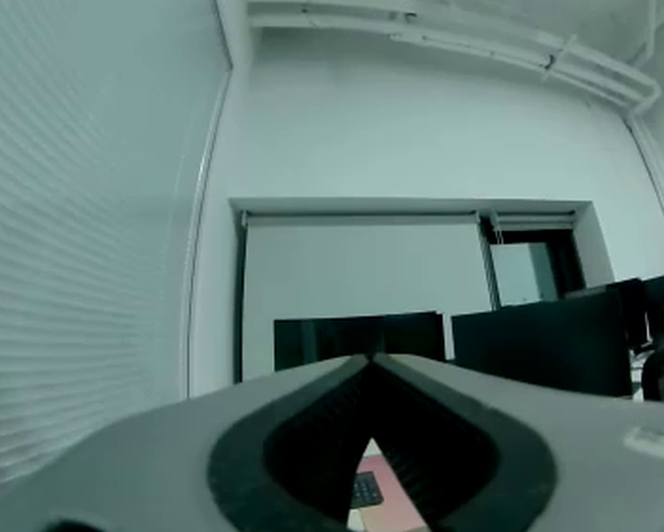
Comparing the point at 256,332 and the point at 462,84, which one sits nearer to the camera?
the point at 256,332

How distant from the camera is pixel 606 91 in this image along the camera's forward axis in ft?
4.877

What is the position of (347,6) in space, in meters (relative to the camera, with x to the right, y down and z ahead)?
(0.057, -1.465, 1.227)

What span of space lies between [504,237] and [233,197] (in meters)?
1.616

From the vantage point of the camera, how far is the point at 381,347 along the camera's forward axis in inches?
38.85

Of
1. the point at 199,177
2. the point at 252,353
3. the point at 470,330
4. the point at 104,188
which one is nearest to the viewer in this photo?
the point at 104,188

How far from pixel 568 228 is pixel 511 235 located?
410 mm

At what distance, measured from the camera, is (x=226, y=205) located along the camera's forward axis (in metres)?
1.232

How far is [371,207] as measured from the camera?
4.556 ft

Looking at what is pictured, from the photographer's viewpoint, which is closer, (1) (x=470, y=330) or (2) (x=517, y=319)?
(2) (x=517, y=319)

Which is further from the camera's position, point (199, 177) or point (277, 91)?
point (277, 91)

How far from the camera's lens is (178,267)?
88.0 centimetres

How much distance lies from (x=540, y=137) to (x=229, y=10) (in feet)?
6.426

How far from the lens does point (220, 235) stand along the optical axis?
118.3 cm

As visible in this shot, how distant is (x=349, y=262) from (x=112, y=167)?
104.1 cm

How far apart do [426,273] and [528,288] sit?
91.5cm

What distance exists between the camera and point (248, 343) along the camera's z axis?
4.196ft

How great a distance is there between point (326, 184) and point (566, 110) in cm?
201.6

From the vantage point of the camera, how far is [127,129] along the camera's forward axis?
0.551 m

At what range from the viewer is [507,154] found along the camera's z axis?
55.83 inches

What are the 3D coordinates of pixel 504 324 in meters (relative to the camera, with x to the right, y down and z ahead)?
(0.544, 0.203, 0.827)

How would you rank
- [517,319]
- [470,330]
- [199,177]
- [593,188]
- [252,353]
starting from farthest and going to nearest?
[593,188] > [252,353] > [199,177] > [470,330] > [517,319]

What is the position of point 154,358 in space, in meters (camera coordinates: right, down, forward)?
(-0.485, 0.263, 0.725)
